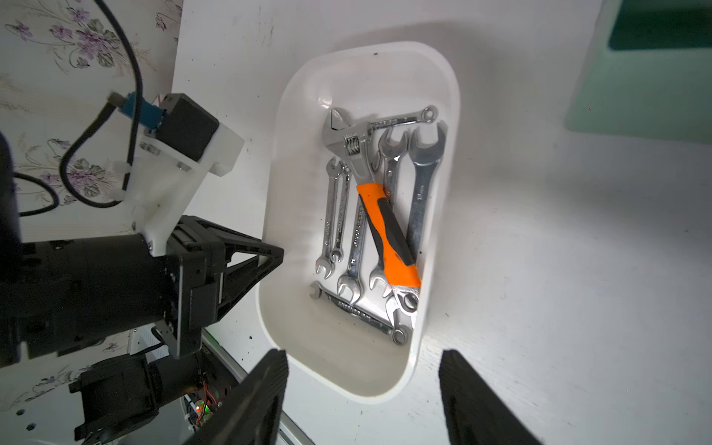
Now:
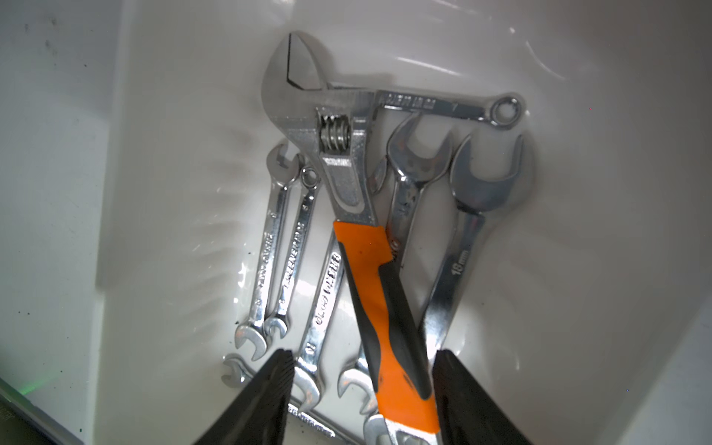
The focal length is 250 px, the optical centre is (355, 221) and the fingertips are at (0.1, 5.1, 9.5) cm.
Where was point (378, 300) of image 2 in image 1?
[378, 216]
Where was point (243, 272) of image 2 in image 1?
[318, 229]
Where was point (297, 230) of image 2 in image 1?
[342, 199]
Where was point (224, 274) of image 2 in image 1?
[309, 231]
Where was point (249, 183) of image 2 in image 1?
[319, 180]
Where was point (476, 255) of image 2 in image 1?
[428, 188]
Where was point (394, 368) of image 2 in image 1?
[390, 251]
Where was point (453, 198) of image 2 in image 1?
[412, 161]
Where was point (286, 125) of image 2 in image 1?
[331, 146]
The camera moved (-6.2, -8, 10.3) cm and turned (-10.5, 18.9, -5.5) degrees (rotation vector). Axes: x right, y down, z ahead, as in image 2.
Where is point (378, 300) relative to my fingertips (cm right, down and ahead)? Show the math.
In image 1: (378, 216)
Lens distortion: small
With the camera's turn undone = (378, 216) rotated by (10.5, -18.9, 5.5) degrees = (297, 167)
Parallax in y = 167 - 300 = -133 px
Pixels from centre = 167 - 221 = -54 px
Depth = (focal length * move down - pixels from centre * move ahead) / parallax = (250 * (-8) - (-54) * 10.3) / (-133) = (-2000 - (-556.2)) / (-133) = -1443.8 / (-133) = 10.9 cm
Right of the camera: about 1.0 cm
Down from the camera: about 3.2 cm
From the fingertips = (right, down, depth) - fingertips = (1.0, 3.2, 10.9) - (0.1, 5.1, 9.5) = (0.9, -1.9, 1.4) cm
Would closing now pinch that exact spot? no
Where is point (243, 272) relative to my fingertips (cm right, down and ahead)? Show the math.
In image 1: (318, 229)
Lens distortion: small
With the camera's turn undone = (318, 229) rotated by (10.5, -18.9, 5.5) degrees = (226, 172)
Parallax in y = 172 - 272 = -100 px
Pixels from centre = 172 - 221 = -49 px
Depth = (focal length * move down - pixels from centre * move ahead) / parallax = (250 * (-8) - (-49) * 10.3) / (-100) = (-2000 - (-504.7)) / (-100) = -1495.3 / (-100) = 15.0 cm
Right of the camera: about -6.8 cm
Down from the camera: about 2.8 cm
From the fingertips = (right, down, depth) - fingertips = (-6.8, 2.8, 15.0) - (0.1, 5.1, 9.5) = (-6.9, -2.3, 5.5) cm
Would closing now pinch that exact spot? no
